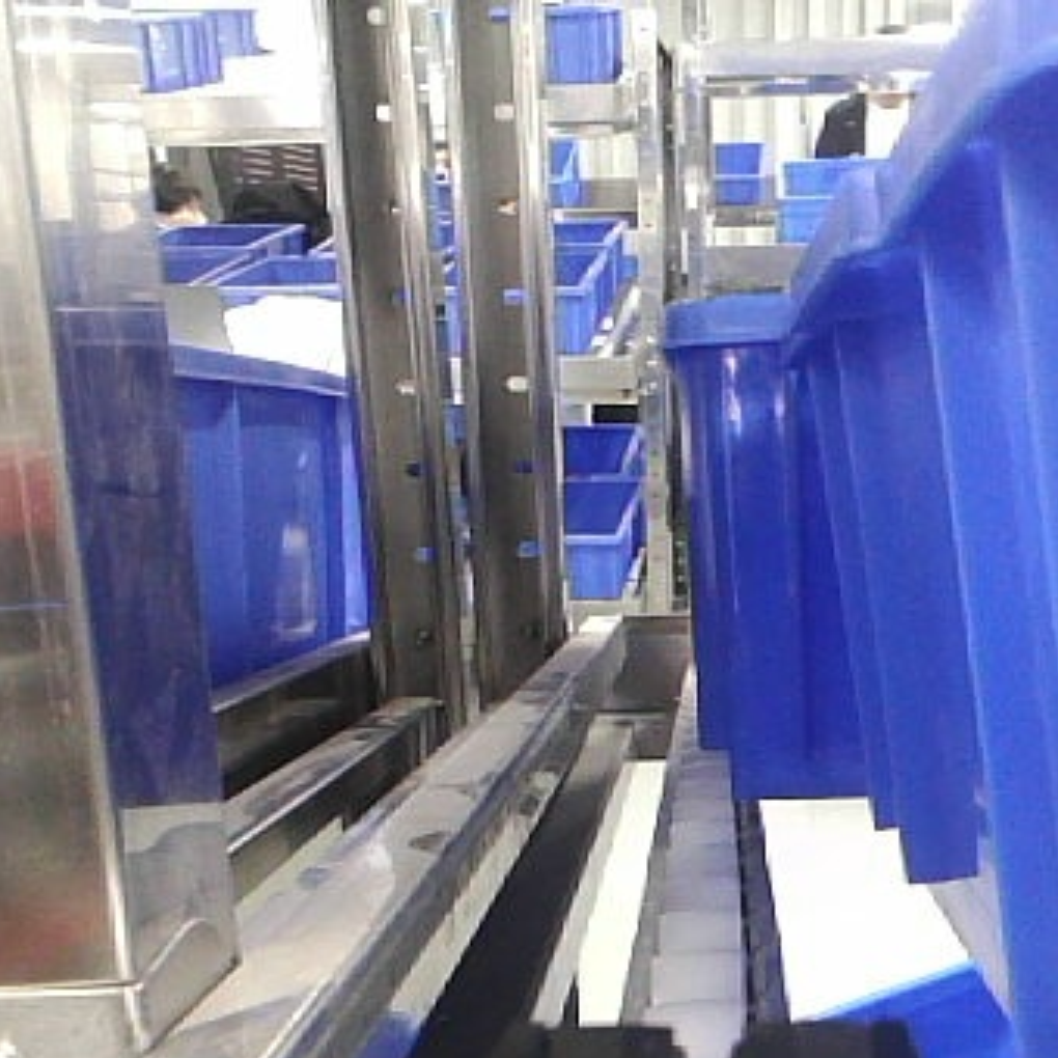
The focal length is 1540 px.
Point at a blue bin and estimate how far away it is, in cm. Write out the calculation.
Position in the image: (269, 449)
Edges: (258, 362), (293, 656)
Apparent span = √((293 − 258)² + (656 − 362)²) = 296 px
Real span ≈ 15.8 cm
Distance from the camera = focal length × real span / apparent span = 1540 × 15.8 / 296 = 82.2 cm
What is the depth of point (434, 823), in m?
0.43
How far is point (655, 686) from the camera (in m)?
1.01
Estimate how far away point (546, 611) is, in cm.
102.6
